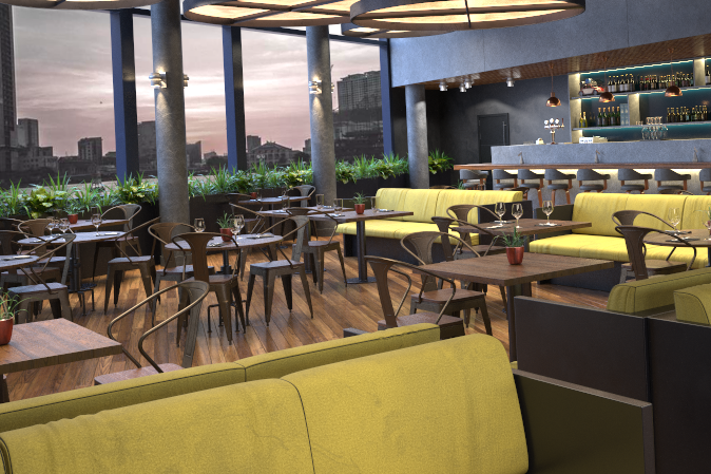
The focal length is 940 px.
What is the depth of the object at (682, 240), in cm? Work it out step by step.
Edges: (664, 240), (700, 241)
Real span ≈ 25.5 cm
Apparent span = √((700 - 664)² + (241 - 240)²) = 36 px
Depth = focal length · real span / apparent span = 940 · 25.5 / 36 = 665.8 cm
